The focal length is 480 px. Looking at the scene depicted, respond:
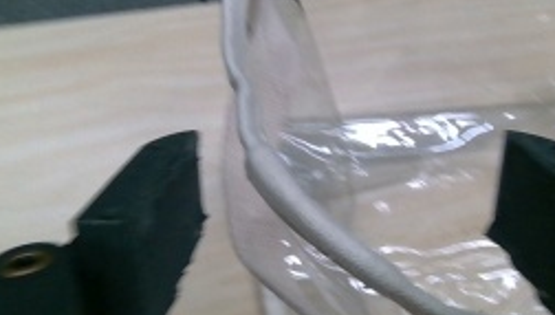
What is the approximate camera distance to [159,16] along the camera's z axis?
0.319 m

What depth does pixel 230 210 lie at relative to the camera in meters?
0.276

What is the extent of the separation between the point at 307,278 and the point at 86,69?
18.3 centimetres

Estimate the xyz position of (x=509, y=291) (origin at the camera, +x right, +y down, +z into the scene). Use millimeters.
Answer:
(137, 79, 275)

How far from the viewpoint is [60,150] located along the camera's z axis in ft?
0.916

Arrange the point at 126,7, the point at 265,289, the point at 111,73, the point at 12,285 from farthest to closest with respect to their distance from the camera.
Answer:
the point at 126,7 > the point at 111,73 > the point at 265,289 > the point at 12,285

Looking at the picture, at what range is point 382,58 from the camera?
1.069ft

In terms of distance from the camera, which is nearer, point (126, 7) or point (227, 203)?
point (227, 203)

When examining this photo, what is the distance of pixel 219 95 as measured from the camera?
0.302 m

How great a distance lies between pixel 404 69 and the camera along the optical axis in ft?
1.064

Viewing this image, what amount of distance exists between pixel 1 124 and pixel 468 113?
28.9 centimetres

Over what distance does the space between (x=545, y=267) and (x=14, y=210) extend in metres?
0.262

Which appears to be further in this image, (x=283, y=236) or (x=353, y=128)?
(x=353, y=128)

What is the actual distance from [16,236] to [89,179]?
1.78 inches

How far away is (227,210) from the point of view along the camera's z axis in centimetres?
27.5

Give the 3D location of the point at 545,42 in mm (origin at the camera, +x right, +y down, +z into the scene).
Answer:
(203, -87, 347)

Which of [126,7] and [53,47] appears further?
[126,7]

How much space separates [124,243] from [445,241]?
0.249m

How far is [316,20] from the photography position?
331mm

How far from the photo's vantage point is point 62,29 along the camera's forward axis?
1.008 feet

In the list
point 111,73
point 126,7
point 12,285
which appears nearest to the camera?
point 12,285

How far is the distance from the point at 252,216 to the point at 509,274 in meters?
0.157

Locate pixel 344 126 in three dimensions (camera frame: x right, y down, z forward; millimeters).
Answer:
(43, -20, 303)
